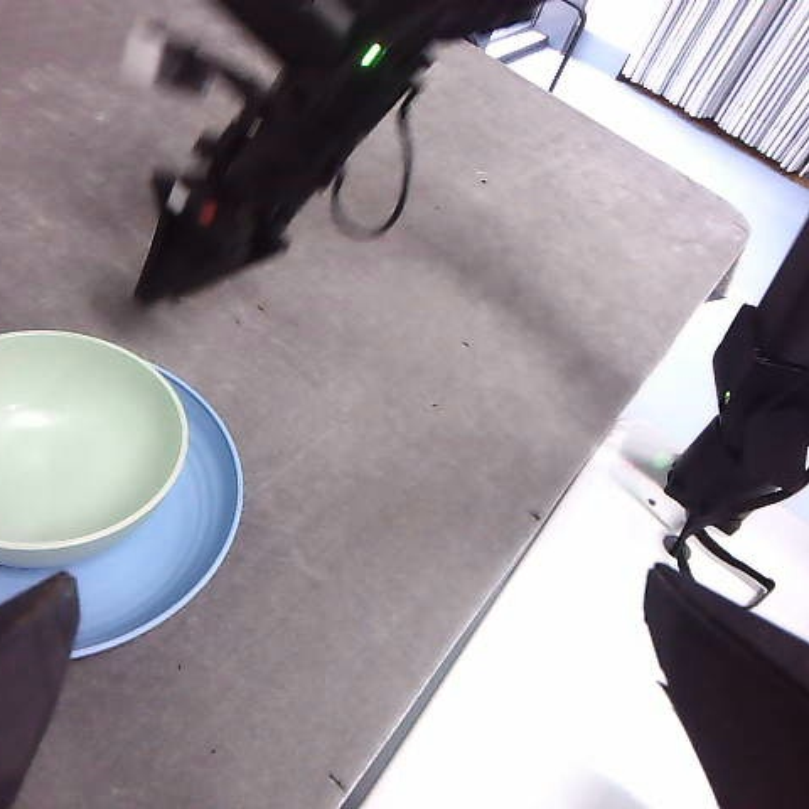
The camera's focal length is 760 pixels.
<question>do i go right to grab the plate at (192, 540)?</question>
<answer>no</answer>
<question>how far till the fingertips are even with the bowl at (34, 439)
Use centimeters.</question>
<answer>Close to 30.5 centimeters.</answer>
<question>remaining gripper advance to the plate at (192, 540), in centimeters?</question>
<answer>About 26.3 centimeters along the axis.</answer>
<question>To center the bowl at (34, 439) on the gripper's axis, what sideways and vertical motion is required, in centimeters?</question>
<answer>The alignment correction needed for the bowl at (34, 439) in the gripper frame is 19.3 centimeters to the left and 10.3 centimeters down.</answer>
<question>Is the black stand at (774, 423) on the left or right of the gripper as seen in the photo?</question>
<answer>Confirmed: right.</answer>
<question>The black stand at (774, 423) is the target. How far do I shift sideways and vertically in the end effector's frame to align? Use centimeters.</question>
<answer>To line the gripper up with the black stand at (774, 423) in its own frame, it should move 25.5 centimeters to the right and 10.9 centimeters down.</answer>
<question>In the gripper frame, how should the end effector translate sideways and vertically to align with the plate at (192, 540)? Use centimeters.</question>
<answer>In the end effector's frame, pointing the fingers straight at the plate at (192, 540) calls for a shift of 9.6 centimeters to the left and 14.6 centimeters down.</answer>
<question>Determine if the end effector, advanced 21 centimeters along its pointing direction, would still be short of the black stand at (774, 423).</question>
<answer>yes</answer>
